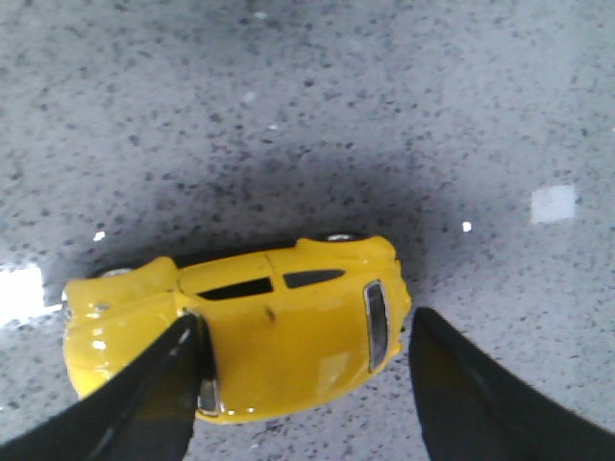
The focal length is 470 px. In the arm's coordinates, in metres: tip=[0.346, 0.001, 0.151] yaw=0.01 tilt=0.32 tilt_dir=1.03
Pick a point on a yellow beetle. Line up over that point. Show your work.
Yellow beetle: at (304, 317)
Spot straight below the gripper: (313, 348)
Gap right in the picture ~ -0.002 m
Gap up in the picture ~ 0.008 m
Picture right, in the arm's axes = (cos(yaw), sin(yaw)) = (cos(0.01), sin(0.01)) = (1.000, 0.010)
Picture up, in the arm's axes = (-sin(yaw), cos(yaw)) = (-0.010, 1.000)
Move = gap right * picture right + gap up * picture up = -0.002 * (1.000, 0.010) + 0.008 * (-0.010, 1.000) = (-0.002, 0.008) m
Goal = tip + move = (0.346, 0.001) + (-0.002, 0.008) = (0.344, 0.009) m
Distance to move = sqrt((-0.002)**2 + 0.008**2) = 0.008 m
Lined up to begin with (within 0.02 m)? 0.008 < 0.02, so yes
